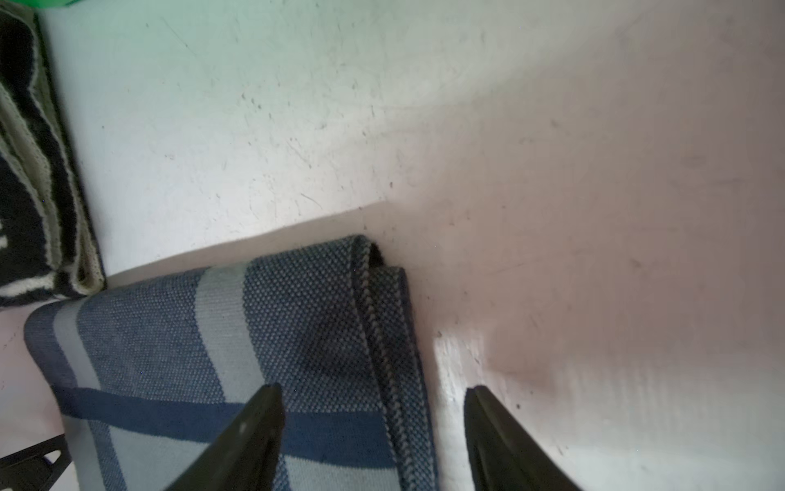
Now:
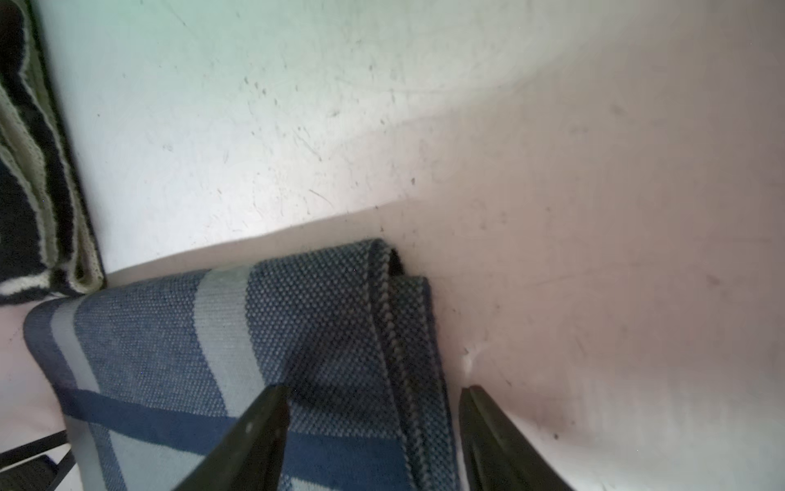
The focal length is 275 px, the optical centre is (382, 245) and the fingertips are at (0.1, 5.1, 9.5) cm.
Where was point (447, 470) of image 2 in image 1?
[423, 439]
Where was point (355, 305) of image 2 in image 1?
[339, 292]
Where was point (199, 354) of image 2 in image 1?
[199, 344]
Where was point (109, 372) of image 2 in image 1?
[111, 368]
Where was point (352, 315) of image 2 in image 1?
[337, 300]
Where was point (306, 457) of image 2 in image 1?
[298, 434]
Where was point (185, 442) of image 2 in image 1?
[184, 431]
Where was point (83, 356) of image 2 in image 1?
[85, 354]
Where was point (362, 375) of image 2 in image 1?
[347, 354]
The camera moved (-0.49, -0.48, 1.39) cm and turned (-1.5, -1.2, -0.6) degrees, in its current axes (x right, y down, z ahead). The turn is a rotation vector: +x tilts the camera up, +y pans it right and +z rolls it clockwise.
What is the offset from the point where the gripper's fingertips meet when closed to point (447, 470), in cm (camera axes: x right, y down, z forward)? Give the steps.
Same point in image 1: (423, 439)
Lens distortion: small
With the camera's turn undone = (423, 439) rotated by (1.5, 1.2, 0.6) degrees = (426, 429)
Disparity in y = 429 − 470 = -41 px
Pixels from centre = 429 − 245 = 184 px
Depth = (focal length × move down − pixels from centre × move ahead) ÷ disparity = (275 × (-0.48) − 184 × 1.39) ÷ (-41) = (-132 − 255.76) ÷ (-41) = -387.76 ÷ (-41) = 9.5 cm
Right of the camera ≈ 2.3 cm
Down from the camera ≈ 7.3 cm
From the fingertips = (right, down, depth) − fingertips = (2.3, 7.3, 9.5) − (0.1, 5.1, 9.5) = (2.2, 2.2, 0.0) cm
If I closed now, would that point be between the fingertips? no
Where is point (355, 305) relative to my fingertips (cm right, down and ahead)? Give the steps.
Same point in image 1: (339, 292)
Lens distortion: small
With the camera's turn undone = (339, 292) rotated by (1.5, 1.2, 0.6) degrees = (345, 284)
Disparity in y = 284 − 305 = -21 px
Pixels from centre = 284 − 245 = 39 px
Depth = (focal length × move down − pixels from centre × move ahead) ÷ disparity = (275 × (-0.48) − 39 × 1.39) ÷ (-21) = (-132 − 54.21) ÷ (-21) = -186.21 ÷ (-21) = 8.9 cm
Right of the camera = (x − centre x) × depth ÷ focal length = (355 − 382) × 8.9 ÷ 275 = -0.9 cm
Down from the camera = (y − centre y) × depth ÷ focal length = (305 − 245) × 8.9 ÷ 275 = 1.9 cm
From the fingertips = (right, down, depth) − fingertips = (-0.9, 1.9, 8.9) − (0.1, 5.1, 9.5) = (-1.0, -3.2, -0.6) cm
If I closed now, would that point be between the fingertips? no
